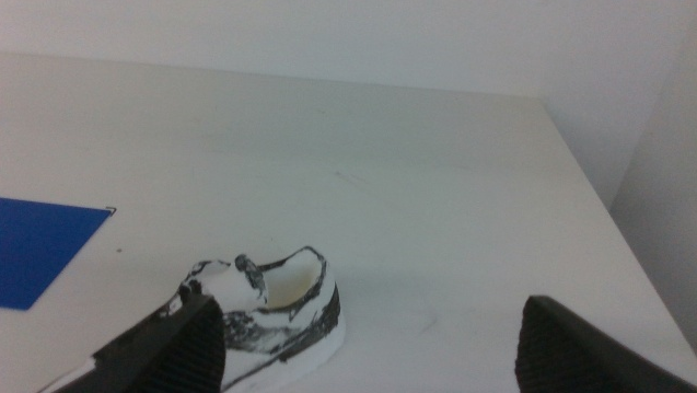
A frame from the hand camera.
In the actual world, pixel column 229, row 56 is how far from pixel column 141, row 171? Answer: Close to 9.7 inches.
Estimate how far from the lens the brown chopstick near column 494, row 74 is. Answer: The camera can't see the brown chopstick from here.
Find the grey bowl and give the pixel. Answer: This photo doesn't show any grey bowl.
At which pixel can you see a shoe, and how far away, in inches? Answer: column 271, row 311, 8.9 inches
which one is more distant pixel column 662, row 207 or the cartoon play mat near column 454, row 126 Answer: No cartoon play mat in view, so I can't say.
For this photo, is pixel column 94, row 348 or pixel column 557, row 193 closer to the camera? Answer: Should be pixel column 94, row 348.
